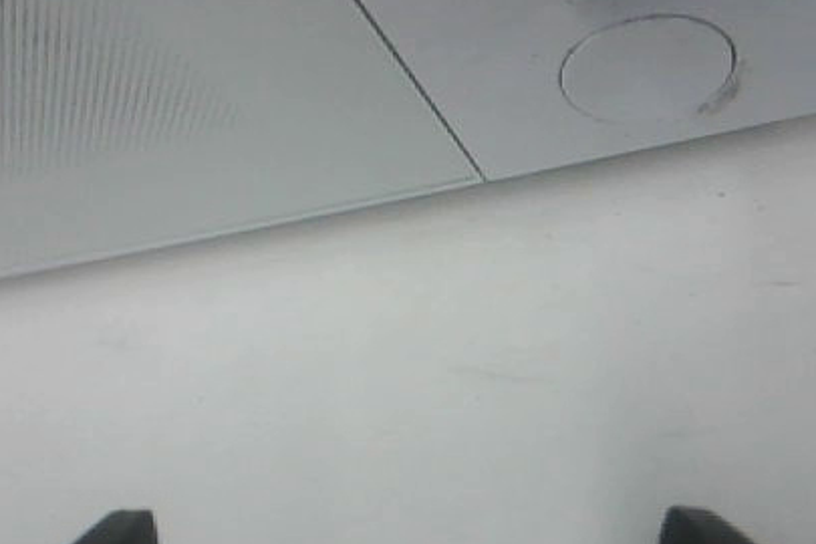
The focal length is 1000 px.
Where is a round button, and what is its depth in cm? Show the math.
Pixel: (649, 69)
Endpoints: (558, 75), (733, 63)
Span in the image = sqrt((733 - 558)**2 + (75 - 63)**2) = 175 px
Actual span ~ 3.6 cm
Depth = focal length * actual span / span in the image = 1000 * 3.6 / 175 = 20.6 cm
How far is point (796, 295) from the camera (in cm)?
22.7
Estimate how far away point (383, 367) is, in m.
0.265
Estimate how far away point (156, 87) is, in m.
0.226
